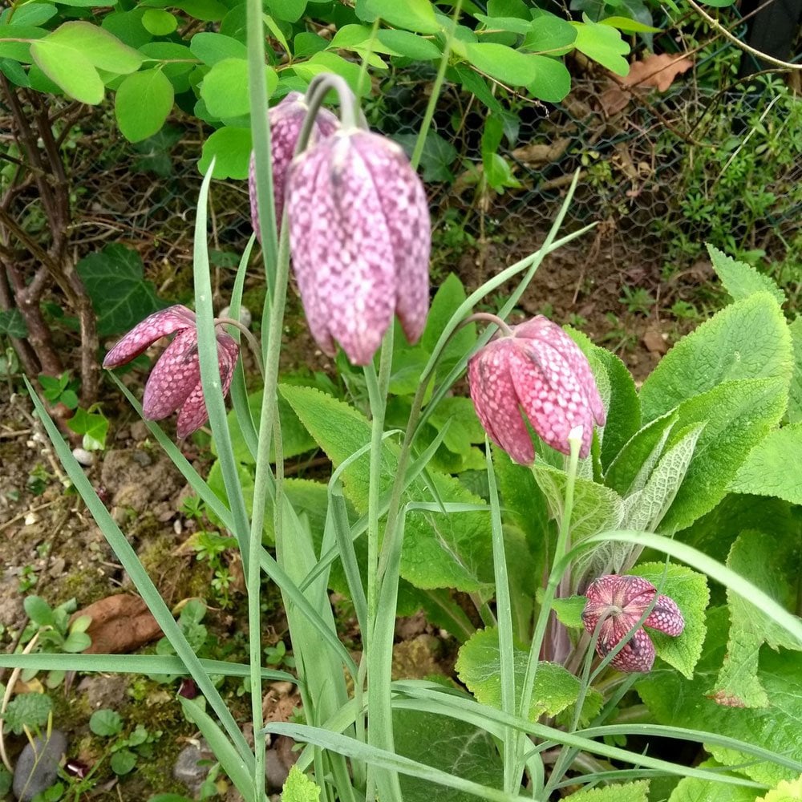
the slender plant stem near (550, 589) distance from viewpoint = 0.27 m
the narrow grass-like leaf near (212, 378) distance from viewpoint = 0.28 m
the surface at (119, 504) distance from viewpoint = 0.52 m
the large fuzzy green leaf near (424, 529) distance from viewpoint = 0.41 m
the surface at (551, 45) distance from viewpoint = 0.37 m
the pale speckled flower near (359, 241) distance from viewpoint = 0.22 m
